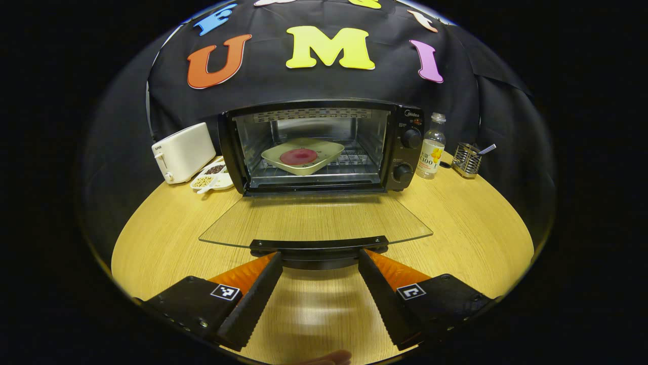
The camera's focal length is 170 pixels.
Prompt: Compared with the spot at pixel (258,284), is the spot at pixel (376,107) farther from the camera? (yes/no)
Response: Yes

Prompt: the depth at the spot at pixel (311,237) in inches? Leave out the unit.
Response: 9.0

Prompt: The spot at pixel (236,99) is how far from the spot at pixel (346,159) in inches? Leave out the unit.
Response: 18.8

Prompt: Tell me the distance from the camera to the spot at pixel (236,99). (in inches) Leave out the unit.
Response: 17.7

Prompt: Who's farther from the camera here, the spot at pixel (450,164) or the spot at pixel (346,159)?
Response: spot at pixel (450,164)

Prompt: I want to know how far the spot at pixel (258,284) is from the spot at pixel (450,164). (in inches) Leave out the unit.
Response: 24.4

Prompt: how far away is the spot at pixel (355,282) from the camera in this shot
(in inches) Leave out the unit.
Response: 6.5

